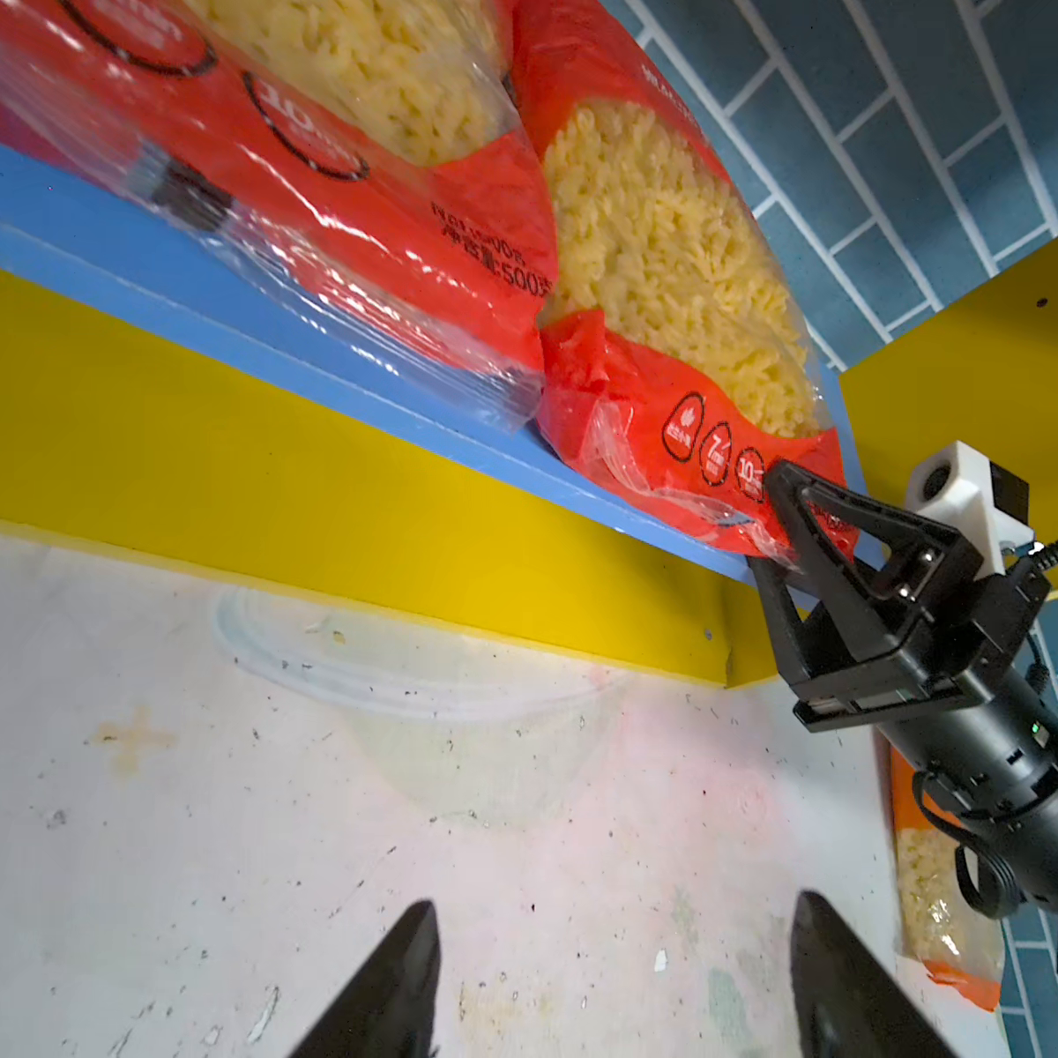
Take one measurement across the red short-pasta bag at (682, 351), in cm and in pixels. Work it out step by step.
Actual span ≈ 16.1 cm
Edges: (662, 76), (697, 537)
Span in pixels = √((697 − 662)² + (537 − 76)²) = 462 px
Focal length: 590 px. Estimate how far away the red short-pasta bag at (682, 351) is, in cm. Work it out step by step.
Distance from the camera = focal length × actual span ÷ span in pixels = 590 × 16.1 ÷ 462 = 20.6 cm
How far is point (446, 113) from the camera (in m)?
0.15
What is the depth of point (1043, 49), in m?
0.34
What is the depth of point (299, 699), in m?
0.26
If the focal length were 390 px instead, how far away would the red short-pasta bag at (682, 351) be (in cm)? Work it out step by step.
Distance from the camera = focal length × actual span ÷ span in pixels = 390 × 16.1 ÷ 462 = 13.6 cm
